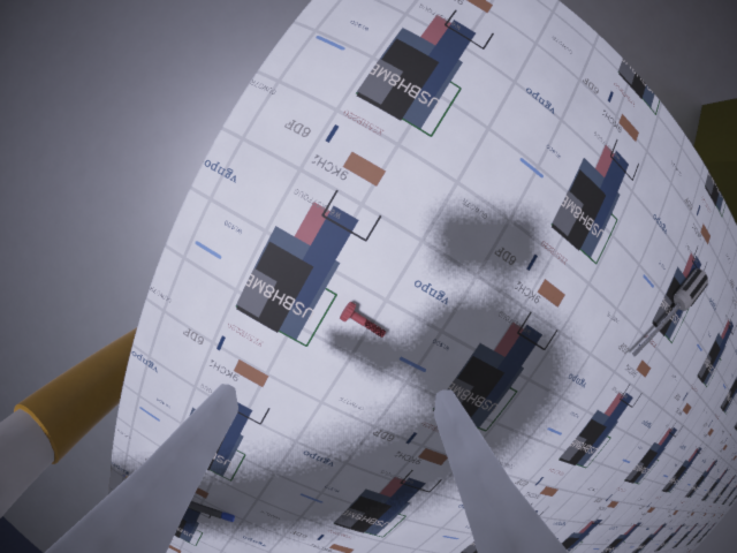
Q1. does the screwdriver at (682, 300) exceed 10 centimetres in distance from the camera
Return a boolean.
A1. True

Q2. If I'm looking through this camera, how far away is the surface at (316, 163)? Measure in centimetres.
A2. 21.1 centimetres

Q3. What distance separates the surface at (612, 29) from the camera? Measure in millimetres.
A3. 804 millimetres

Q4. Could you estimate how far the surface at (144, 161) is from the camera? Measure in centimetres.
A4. 84.9 centimetres

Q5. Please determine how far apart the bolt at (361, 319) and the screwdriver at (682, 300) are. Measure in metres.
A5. 0.321 metres

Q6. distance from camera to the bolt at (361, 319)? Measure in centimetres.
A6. 22.2 centimetres

